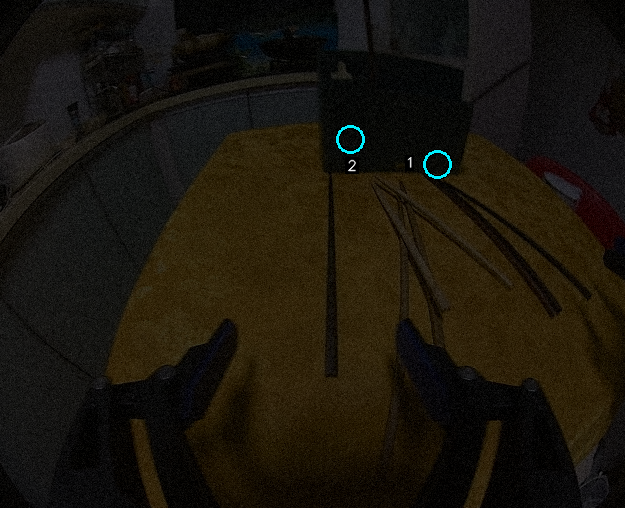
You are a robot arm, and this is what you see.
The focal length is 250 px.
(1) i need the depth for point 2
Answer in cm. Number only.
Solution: 28.2
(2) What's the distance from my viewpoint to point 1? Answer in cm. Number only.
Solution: 30.6
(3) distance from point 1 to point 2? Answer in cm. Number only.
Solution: 13.3
